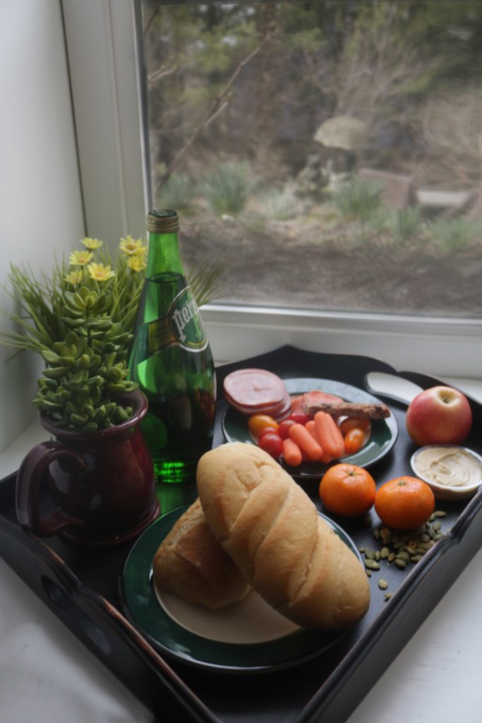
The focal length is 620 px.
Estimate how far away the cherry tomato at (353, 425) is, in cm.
93.6
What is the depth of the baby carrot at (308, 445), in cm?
87.1
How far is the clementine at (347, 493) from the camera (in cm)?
76.7
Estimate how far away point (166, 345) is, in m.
0.838
